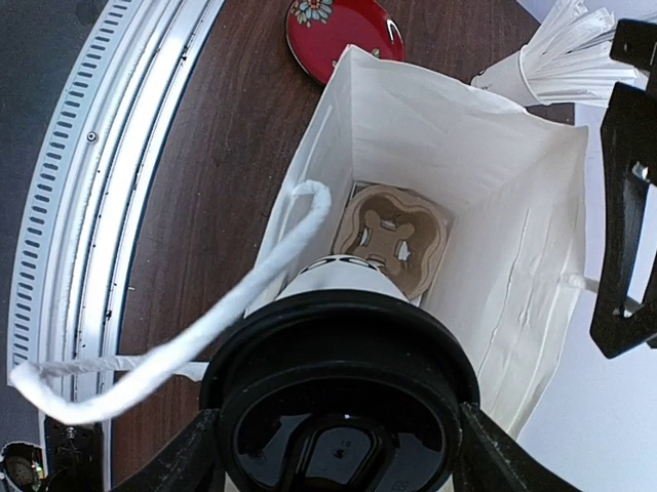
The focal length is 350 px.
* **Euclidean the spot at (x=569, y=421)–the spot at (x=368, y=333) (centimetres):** 69.6
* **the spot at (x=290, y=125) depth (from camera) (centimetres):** 36.2
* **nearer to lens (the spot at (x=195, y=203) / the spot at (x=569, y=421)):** spot at (x=195, y=203)
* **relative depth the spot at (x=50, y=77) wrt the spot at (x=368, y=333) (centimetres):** 16.2
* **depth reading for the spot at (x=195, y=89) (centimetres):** 31.7
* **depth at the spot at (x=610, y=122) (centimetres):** 7.9
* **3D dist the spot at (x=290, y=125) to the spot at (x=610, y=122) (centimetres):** 32.5
